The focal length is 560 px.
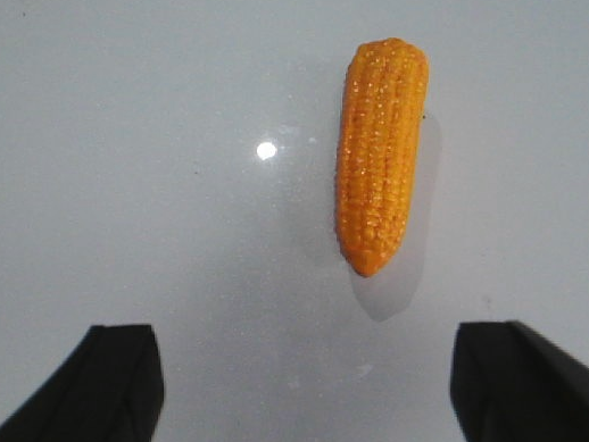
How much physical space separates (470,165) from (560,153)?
0.05 metres

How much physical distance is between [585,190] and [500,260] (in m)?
0.06

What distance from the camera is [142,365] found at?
0.10 m

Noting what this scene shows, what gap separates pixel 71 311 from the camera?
0.31m

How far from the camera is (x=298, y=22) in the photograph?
0.38 metres

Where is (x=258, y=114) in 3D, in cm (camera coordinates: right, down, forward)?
(-2.2, -6.7, 35.1)

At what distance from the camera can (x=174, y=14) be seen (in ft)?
1.29

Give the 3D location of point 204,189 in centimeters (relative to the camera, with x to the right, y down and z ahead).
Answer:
(-5.4, -1.9, 33.3)

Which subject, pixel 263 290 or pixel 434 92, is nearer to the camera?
pixel 263 290

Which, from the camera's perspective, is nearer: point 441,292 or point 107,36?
point 441,292

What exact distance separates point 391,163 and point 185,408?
16.1cm

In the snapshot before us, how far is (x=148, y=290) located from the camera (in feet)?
1.02

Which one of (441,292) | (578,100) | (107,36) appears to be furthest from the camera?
(107,36)

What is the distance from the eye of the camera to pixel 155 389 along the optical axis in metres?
0.11

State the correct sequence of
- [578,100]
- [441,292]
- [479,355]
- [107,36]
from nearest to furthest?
[479,355]
[441,292]
[578,100]
[107,36]

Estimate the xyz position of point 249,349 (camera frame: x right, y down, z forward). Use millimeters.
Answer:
(-23, 66, 291)

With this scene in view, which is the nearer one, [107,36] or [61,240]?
[61,240]

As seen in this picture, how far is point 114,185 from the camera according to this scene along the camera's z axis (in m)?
0.34

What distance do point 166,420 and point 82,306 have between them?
0.08m

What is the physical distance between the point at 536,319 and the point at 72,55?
13.22 inches

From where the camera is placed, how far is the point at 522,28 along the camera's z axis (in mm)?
354

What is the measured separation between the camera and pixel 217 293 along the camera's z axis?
1.001 ft

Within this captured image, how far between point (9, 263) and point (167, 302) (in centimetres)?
10.0
